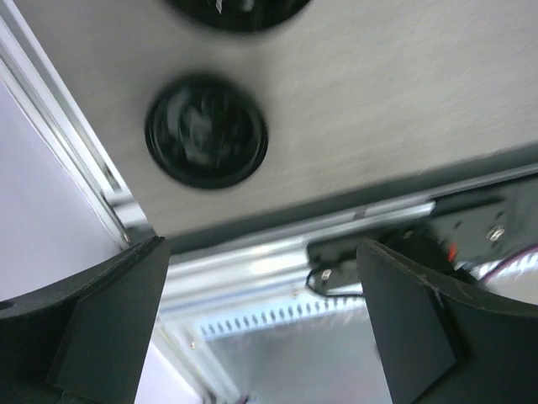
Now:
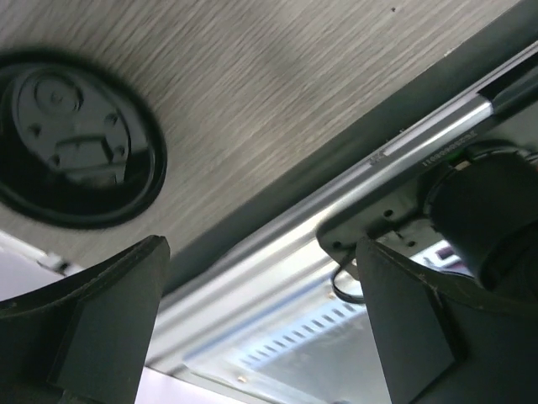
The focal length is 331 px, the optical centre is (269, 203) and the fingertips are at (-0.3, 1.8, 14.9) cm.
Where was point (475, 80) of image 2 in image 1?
[432, 187]
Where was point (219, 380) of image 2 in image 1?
[174, 340]
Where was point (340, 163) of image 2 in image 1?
[338, 206]
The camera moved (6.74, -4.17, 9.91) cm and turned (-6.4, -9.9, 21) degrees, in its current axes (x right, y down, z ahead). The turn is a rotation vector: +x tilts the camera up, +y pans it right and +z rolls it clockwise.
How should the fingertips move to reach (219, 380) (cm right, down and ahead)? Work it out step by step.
In image 1: (174, 340)
Lens distortion: small
With the camera's turn undone = (174, 340) rotated by (6.4, 9.9, -21) degrees = (280, 310)
Shift in y = 310 - 380 = -70 px
Pixels from centre = 310 - 203 = 107 px
Depth = (focal length · move down - pixels from centre · move ahead) / shift = (331 · (-4.17) - 107 · 9.91) / (-70) = (-1380.27 - 1060.37) / (-70) = -2440.64 / (-70) = 34.9 cm
Right of the camera = (x - centre x) · depth / focal length = (219 - 269) · 34.9 / 331 = -5.3 cm
Down from the camera = (y - centre y) · depth / focal length = (380 - 203) · 34.9 / 331 = 18.7 cm
Offset = (right, down, depth) - fingertips = (-5.3, 18.7, 34.9) - (-0.3, 1.8, 14.9) = (-5.0, 16.9, 20.0) cm
Between the fingers? no
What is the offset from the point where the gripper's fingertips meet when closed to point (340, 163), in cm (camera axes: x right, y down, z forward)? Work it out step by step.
In image 1: (338, 206)
Lens distortion: small
With the camera's turn undone = (338, 206) rotated by (6.4, 9.9, -21) degrees = (390, 131)
Shift in x = 390 - 340 = 50 px
Pixels from centre = 390 - 269 = 121 px
Depth = (focal length · move right - pixels from centre · move ahead) / shift = (331 · 6.74 - 121 · 9.91) / 50 = (2230.94 - 1199.11) / 50 = 1031.83 / 50 = 20.6 cm
Right of the camera = (x - centre x) · depth / focal length = (340 - 269) · 20.6 / 331 = 4.4 cm
Down from the camera = (y - centre y) · depth / focal length = (163 - 203) · 20.6 / 331 = -2.5 cm
Offset = (right, down, depth) - fingertips = (4.4, -2.5, 20.6) - (-0.3, 1.8, 14.9) = (4.7, -4.3, 5.7) cm
Between the fingers? no
